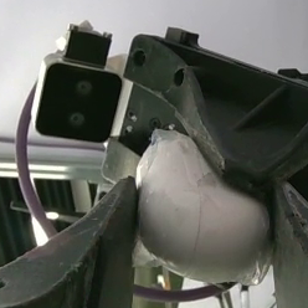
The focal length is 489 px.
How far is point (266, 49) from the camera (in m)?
0.77
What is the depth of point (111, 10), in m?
0.75
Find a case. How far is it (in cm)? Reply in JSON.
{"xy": [199, 193], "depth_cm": 13.4}
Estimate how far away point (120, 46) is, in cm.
78.3
